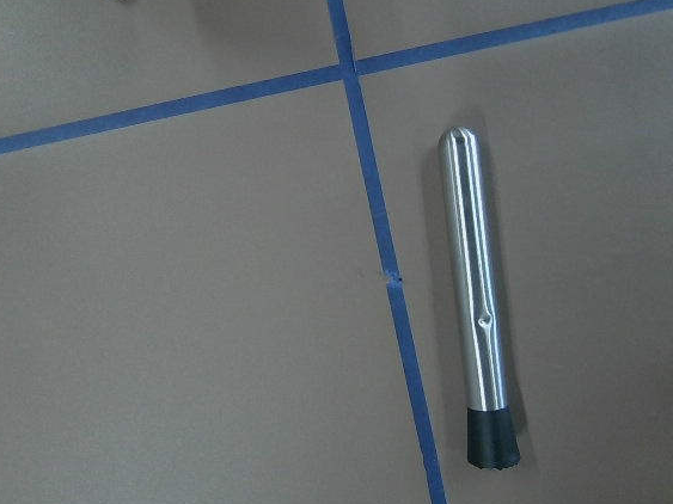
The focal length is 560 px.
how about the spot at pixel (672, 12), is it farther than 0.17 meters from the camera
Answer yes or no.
yes
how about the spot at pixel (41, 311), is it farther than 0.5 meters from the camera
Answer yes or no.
no
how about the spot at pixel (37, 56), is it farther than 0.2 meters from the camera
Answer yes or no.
yes
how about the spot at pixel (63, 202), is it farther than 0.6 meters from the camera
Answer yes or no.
no
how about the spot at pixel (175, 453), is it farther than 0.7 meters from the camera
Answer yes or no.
no
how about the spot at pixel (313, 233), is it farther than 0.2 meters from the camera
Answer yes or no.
yes
